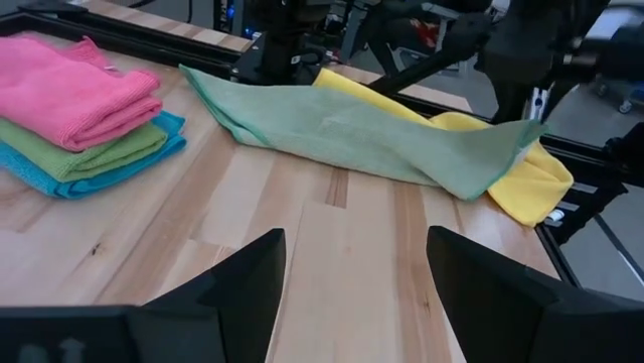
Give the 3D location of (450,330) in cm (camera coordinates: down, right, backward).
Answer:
(11.7, 10.1, -26.0)

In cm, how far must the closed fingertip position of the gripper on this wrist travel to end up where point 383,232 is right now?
22.5

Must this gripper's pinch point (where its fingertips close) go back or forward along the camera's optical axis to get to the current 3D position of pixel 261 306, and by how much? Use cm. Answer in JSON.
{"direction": "back", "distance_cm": 3.0}

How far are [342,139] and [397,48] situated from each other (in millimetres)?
1970

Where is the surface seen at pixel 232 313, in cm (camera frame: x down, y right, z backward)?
(2.5, -1.8, -6.3)

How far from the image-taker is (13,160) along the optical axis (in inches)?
10.68

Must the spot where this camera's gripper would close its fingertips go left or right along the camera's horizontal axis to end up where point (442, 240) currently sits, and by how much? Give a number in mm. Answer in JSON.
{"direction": "right", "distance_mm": 23}

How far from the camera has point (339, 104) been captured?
435mm

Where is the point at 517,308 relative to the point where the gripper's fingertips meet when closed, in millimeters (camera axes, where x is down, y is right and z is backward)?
(5, 27, 47)

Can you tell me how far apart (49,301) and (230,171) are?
0.18 meters

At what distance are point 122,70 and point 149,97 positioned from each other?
0.690 ft

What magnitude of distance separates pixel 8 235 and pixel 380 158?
0.34 m

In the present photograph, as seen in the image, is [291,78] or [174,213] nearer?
[174,213]

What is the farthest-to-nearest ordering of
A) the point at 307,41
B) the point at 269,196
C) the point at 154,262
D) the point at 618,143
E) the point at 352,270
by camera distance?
the point at 618,143 > the point at 307,41 > the point at 269,196 > the point at 352,270 > the point at 154,262

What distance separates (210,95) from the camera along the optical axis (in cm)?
42.4

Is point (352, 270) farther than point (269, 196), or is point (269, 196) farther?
point (269, 196)

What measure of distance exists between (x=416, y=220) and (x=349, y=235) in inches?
3.33

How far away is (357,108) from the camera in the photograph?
434 millimetres

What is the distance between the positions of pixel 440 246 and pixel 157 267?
22.3 cm

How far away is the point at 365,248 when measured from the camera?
305mm

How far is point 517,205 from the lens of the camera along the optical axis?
0.40 meters

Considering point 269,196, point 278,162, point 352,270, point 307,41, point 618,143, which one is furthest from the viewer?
point 618,143

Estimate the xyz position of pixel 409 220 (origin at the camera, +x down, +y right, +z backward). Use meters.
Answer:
(0.038, 0.090, -0.349)

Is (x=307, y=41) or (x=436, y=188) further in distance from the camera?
(x=307, y=41)

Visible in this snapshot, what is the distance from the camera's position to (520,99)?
443 millimetres

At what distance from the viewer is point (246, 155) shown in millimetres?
368

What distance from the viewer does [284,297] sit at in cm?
24.9
